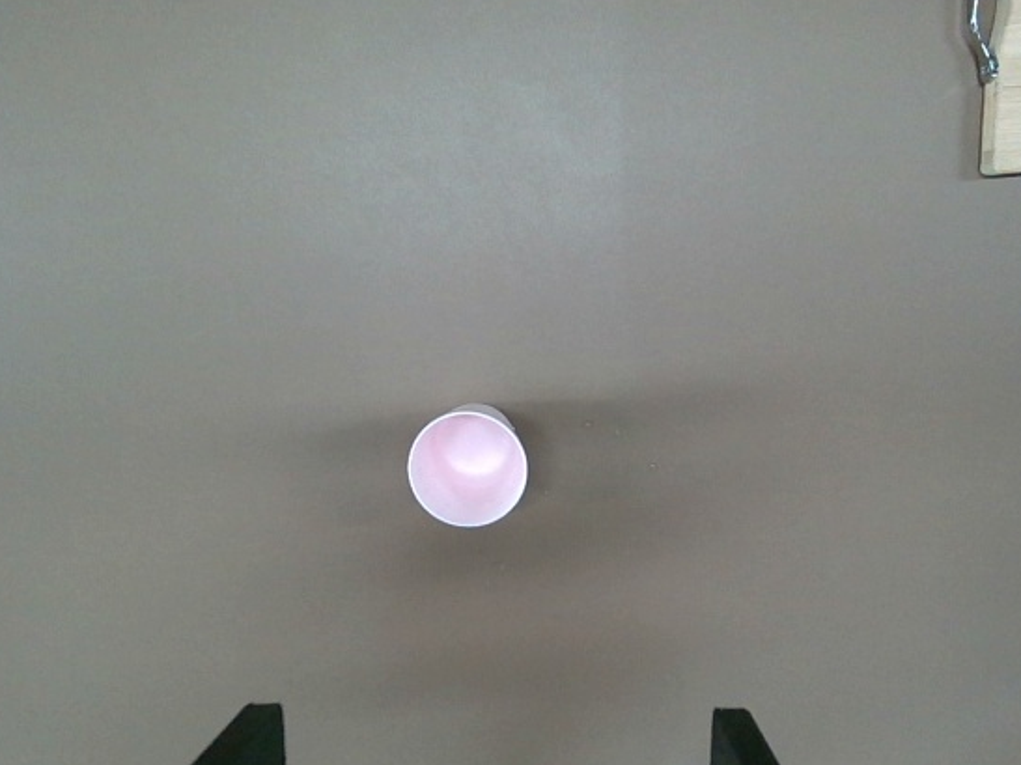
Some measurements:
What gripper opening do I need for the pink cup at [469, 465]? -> 82 mm.
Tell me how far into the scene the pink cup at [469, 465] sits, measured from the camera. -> 534 mm.
